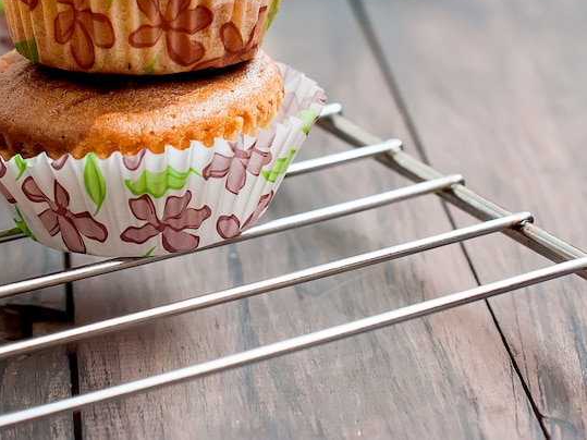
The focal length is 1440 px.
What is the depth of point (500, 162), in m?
0.387
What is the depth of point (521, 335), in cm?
31.0
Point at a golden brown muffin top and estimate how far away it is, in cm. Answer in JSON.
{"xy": [114, 108], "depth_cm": 30.1}
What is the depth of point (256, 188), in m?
0.315
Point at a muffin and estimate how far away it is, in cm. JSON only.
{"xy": [134, 150], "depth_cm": 29.7}
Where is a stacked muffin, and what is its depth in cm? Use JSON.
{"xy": [137, 55], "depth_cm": 30.4}
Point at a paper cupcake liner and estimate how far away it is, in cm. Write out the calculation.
Location: (153, 187)
Edge pixels: (9, 210), (296, 151)
Apparent size = √((296 - 9)² + (210 - 151)²) = 293 px
Real size ≈ 6.2 cm
Distance = focal length · real size / apparent size = 1440 · 6.2 / 293 = 30.5 cm
